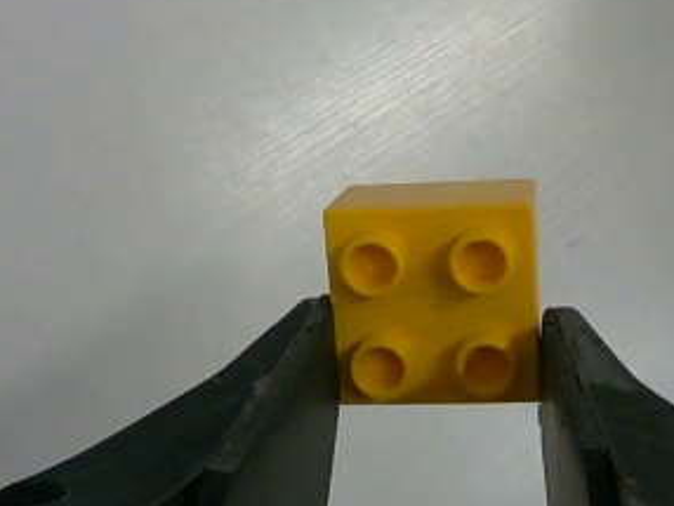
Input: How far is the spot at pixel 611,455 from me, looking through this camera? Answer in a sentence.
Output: Measured from the camera, the spot at pixel 611,455 is 0.082 metres away.
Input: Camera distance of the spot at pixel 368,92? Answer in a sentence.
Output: The spot at pixel 368,92 has a depth from the camera of 0.408 metres.
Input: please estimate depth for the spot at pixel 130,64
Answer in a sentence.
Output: In camera coordinates, the spot at pixel 130,64 has a depth of 0.389 metres.
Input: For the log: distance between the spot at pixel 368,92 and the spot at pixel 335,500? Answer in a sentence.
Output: The straight-line distance between the spot at pixel 368,92 and the spot at pixel 335,500 is 0.178 metres.
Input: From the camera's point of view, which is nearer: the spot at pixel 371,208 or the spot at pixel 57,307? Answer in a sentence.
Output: Of the two, the spot at pixel 371,208 and the spot at pixel 57,307, the one nearest the camera is the spot at pixel 371,208.
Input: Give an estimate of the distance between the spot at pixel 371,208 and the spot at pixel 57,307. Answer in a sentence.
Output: The segment joining the spot at pixel 371,208 and the spot at pixel 57,307 has a length of 0.271 metres.
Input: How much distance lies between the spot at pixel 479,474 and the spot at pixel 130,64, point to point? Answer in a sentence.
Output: As the crow flies, the spot at pixel 479,474 to the spot at pixel 130,64 is 0.233 metres.
